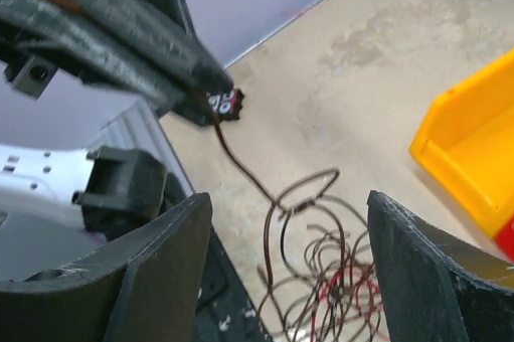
To be level with the yellow bin near 511,127, the gripper must still advance 20.5 centimeters.
With respect to the gripper tips, the lateral displacement of the yellow bin near 511,127 is 23.4 centimeters right.
